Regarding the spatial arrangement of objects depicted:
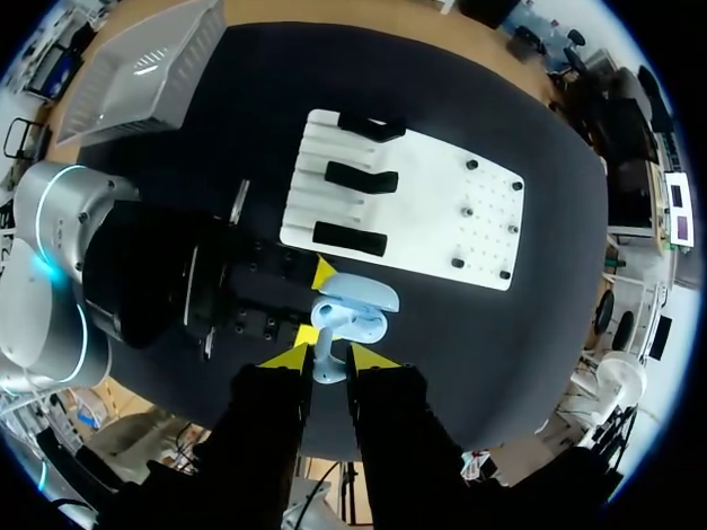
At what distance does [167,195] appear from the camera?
225mm

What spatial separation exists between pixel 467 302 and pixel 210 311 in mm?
279

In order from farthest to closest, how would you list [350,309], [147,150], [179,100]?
[147,150], [179,100], [350,309]

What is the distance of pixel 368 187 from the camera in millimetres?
226

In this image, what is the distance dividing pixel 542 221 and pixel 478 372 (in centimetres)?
24.9

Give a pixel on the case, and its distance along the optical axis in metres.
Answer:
[352, 306], 0.145 metres

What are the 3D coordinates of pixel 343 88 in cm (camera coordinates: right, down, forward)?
(-0.9, -21.3, 23.1)

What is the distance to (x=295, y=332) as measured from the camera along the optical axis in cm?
15.0

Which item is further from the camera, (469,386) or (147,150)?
(469,386)

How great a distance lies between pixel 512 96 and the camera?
249 millimetres

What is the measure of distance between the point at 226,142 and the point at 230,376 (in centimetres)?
29.7

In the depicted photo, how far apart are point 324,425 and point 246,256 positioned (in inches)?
11.02

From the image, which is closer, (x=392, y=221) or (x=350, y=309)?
(x=350, y=309)

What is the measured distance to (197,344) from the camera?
251 millimetres

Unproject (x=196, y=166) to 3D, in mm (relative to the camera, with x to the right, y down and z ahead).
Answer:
(-188, -120, 225)

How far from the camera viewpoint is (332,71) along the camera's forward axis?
22.6 cm

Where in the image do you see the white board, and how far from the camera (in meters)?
(445,211), 0.254 meters

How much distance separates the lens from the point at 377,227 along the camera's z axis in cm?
25.0

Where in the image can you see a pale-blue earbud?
[324,365]

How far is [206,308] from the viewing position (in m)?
0.13
